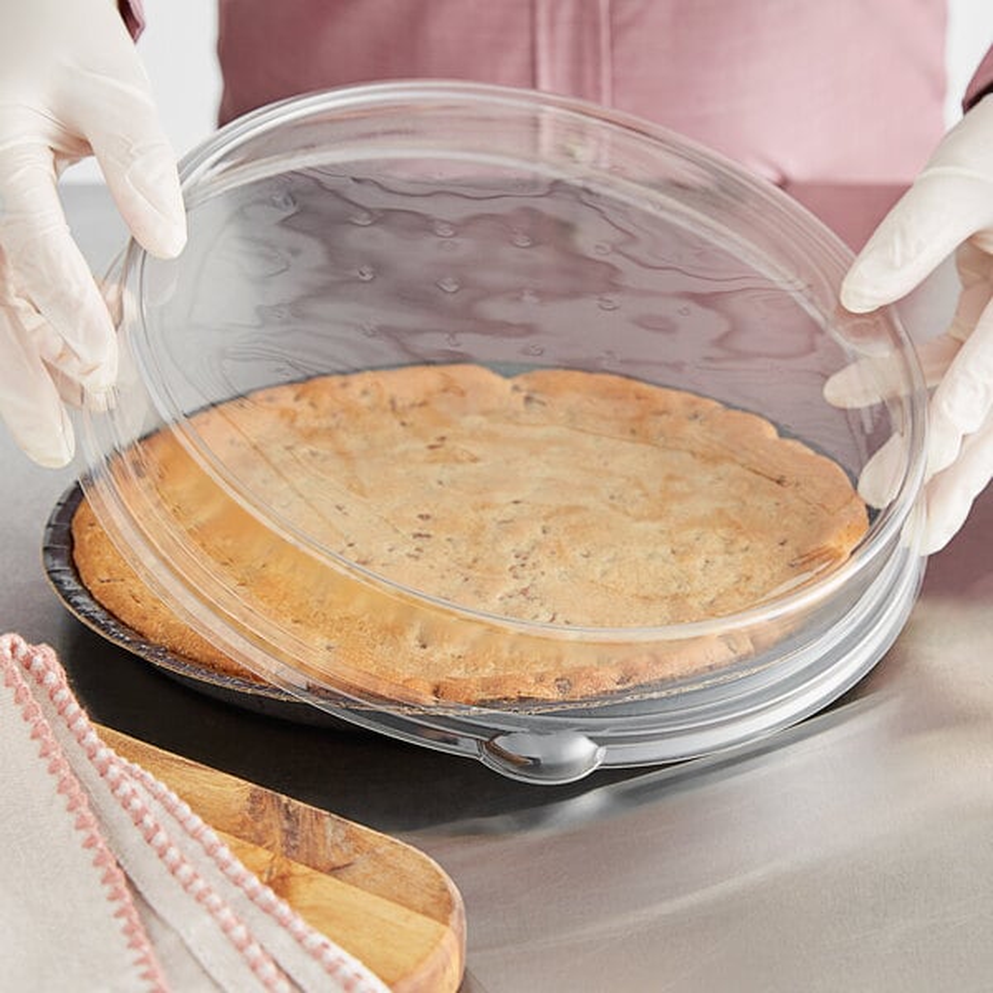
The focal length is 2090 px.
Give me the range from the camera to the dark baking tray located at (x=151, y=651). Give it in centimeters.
58.4cm

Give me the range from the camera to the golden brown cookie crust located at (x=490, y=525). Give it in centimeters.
62.1cm

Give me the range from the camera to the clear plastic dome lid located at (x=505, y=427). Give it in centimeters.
68.0cm

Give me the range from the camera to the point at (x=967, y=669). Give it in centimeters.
62.6cm

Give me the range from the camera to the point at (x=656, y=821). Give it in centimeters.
56.6cm

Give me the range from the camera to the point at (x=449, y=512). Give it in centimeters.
62.6cm

